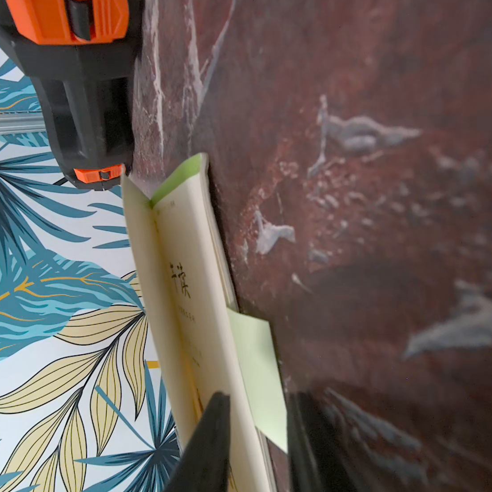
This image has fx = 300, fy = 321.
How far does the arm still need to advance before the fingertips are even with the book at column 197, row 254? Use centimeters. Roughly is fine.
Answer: Approx. 6 centimeters
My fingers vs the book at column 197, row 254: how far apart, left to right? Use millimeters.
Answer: 29 millimeters to the left
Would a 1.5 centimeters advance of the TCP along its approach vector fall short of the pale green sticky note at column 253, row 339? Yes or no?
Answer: Yes
